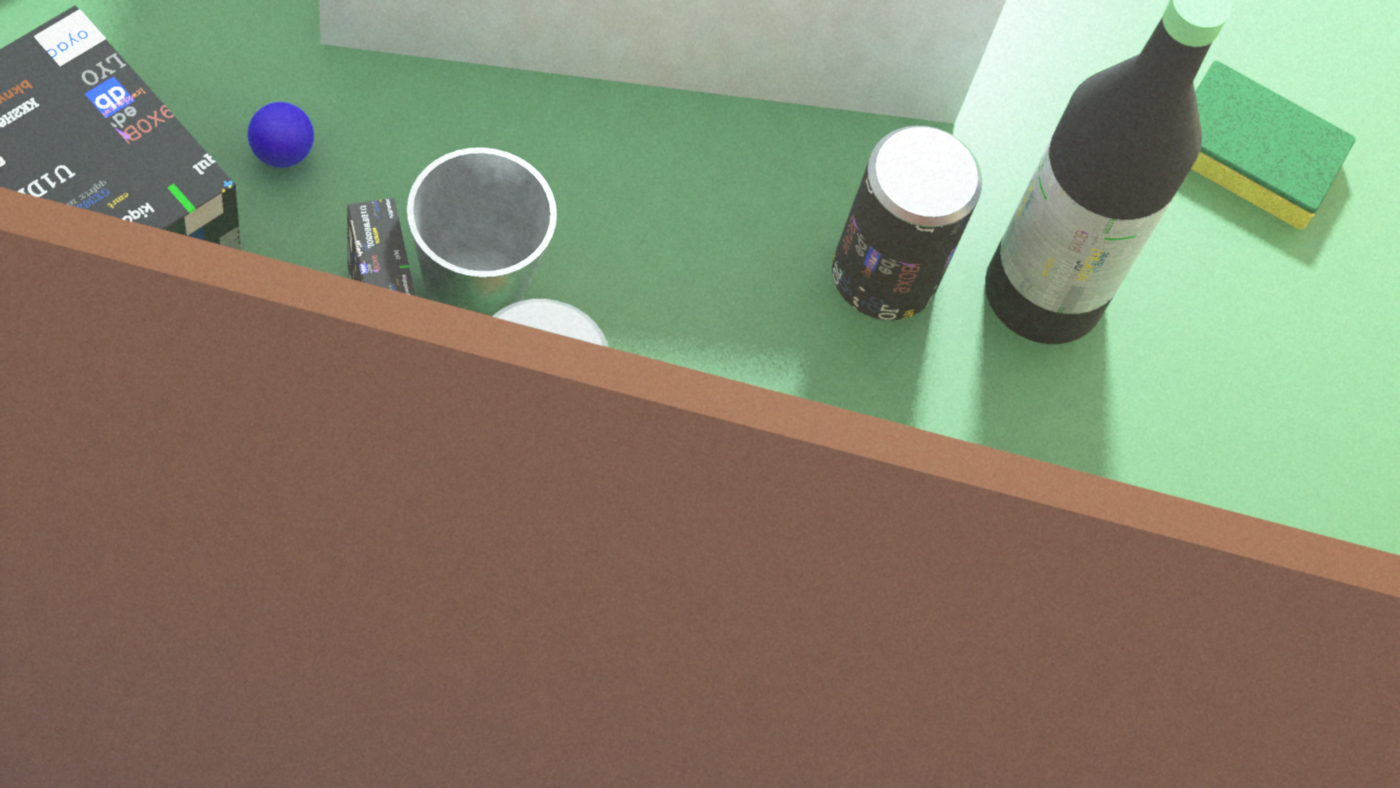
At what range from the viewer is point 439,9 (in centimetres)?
141.5

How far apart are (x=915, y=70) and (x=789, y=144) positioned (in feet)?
0.299

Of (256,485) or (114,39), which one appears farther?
(114,39)

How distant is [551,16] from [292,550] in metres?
0.368

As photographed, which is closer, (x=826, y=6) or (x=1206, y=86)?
(x=826, y=6)

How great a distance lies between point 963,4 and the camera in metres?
1.379

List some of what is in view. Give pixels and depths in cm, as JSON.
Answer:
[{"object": "cup", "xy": [480, 228], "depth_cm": 139.0}, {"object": "ball", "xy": [280, 134], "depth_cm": 138.1}]

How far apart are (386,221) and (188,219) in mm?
109

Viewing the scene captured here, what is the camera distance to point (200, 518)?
1.256m

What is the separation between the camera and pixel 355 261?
1.333m

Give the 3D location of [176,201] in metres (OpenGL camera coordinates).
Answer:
(-0.289, 0.106, -1.299)

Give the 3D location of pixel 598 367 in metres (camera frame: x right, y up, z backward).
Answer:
(-0.044, 0.011, -1.022)

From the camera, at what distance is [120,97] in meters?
1.324

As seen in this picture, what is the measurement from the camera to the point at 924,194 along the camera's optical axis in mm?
1320

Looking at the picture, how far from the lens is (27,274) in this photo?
104.6cm

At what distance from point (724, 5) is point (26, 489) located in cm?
48.7

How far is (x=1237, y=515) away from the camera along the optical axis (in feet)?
3.382

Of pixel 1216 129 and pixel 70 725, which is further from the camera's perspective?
pixel 70 725
